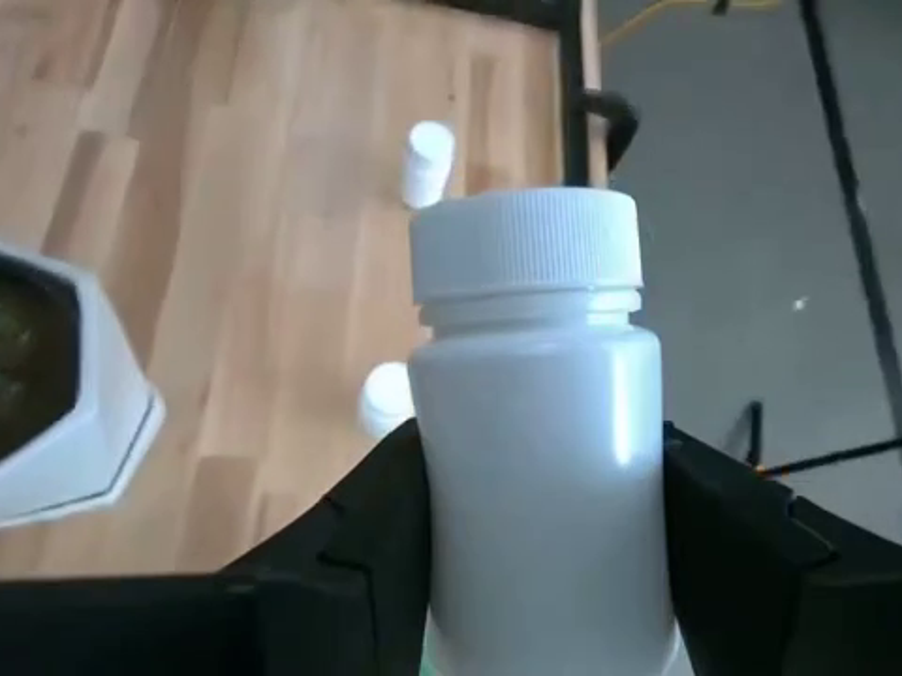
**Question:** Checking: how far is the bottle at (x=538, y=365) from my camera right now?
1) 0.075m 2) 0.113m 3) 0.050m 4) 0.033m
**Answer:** 1

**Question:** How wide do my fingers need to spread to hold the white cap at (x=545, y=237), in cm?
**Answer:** 1.2cm.

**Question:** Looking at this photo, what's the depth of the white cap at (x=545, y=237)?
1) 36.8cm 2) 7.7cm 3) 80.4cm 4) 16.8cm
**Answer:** 2

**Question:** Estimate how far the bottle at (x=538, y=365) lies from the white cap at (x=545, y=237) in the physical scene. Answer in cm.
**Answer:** 1.6cm.

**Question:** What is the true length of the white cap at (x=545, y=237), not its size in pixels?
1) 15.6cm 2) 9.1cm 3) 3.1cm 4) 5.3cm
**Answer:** 3

